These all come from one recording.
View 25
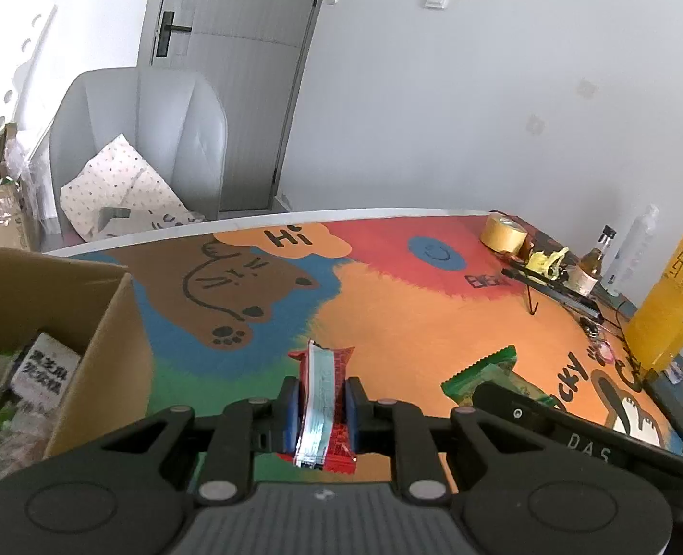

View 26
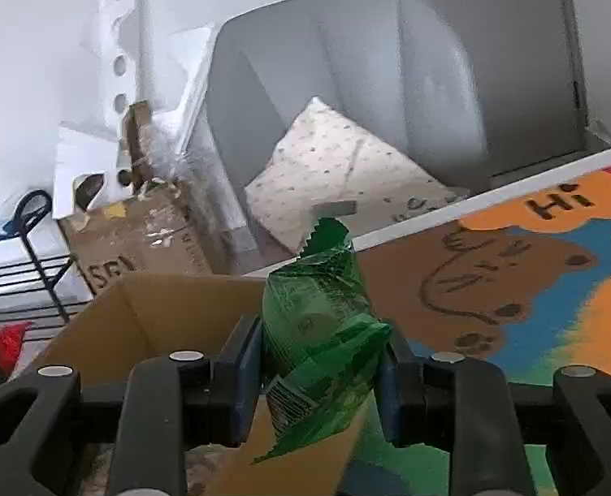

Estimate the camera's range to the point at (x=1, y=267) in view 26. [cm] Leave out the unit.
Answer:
206.5
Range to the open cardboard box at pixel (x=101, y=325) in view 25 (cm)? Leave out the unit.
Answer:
12.6
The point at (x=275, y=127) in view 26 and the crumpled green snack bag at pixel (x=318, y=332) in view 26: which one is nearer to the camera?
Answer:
crumpled green snack bag at pixel (x=318, y=332) in view 26
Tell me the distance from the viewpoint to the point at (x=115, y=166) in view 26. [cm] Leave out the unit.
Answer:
170.5
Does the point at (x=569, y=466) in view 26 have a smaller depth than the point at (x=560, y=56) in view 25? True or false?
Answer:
True
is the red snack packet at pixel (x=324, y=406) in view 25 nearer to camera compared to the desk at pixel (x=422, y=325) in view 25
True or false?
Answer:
True
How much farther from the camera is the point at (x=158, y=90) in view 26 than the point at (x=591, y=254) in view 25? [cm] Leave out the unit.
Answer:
127.6
